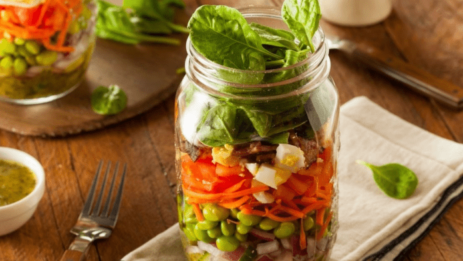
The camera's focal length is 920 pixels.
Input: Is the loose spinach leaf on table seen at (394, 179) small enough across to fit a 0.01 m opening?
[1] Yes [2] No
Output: 2
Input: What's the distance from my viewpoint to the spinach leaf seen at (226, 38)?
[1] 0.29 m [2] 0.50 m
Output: 2
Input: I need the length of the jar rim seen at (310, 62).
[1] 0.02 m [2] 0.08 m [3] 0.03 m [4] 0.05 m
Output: 2
